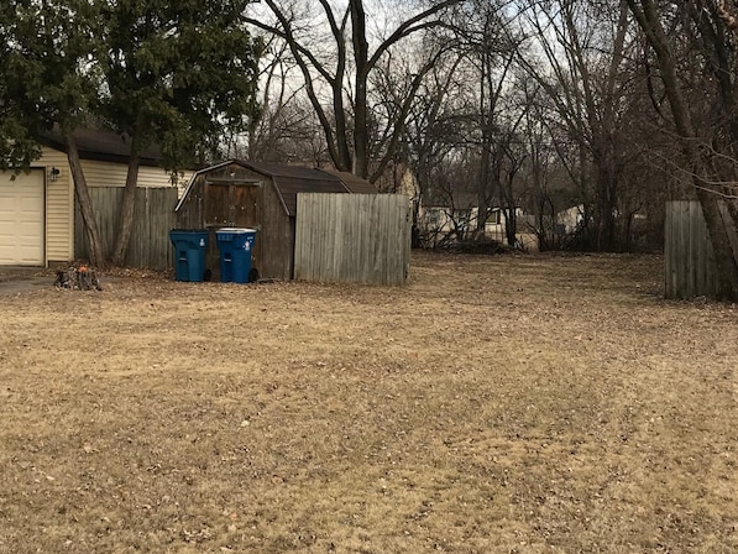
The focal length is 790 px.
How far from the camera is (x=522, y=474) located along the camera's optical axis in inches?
189

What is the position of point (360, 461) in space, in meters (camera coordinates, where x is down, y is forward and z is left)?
(1.16, 5.00, 0.05)

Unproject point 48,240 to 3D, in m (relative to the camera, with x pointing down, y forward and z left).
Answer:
(-0.80, 17.41, 7.04)

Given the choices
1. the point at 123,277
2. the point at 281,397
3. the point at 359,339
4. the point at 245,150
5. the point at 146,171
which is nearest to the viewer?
the point at 281,397

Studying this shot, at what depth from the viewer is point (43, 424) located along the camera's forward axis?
18.3 feet

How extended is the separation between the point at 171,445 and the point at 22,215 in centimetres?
1407

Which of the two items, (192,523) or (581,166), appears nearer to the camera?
(192,523)

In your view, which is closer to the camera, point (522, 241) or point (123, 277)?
point (123, 277)

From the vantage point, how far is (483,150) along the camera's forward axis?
31.0 metres

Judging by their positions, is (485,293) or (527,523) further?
(485,293)

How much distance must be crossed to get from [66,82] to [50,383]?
842 centimetres

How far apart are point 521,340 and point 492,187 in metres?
22.0

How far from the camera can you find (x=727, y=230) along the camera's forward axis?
1238cm

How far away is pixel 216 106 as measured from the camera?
16.1 metres

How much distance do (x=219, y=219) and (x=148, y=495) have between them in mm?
11206

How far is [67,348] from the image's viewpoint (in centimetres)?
834

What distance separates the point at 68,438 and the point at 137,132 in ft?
37.8

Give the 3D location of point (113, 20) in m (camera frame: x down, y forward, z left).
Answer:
(-4.76, 14.65, 4.74)

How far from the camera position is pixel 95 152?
17.6m

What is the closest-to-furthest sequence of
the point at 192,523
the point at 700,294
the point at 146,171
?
the point at 192,523 → the point at 700,294 → the point at 146,171

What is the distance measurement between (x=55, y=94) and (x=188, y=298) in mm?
4453

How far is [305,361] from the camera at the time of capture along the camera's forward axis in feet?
25.8

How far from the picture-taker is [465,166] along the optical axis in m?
40.0
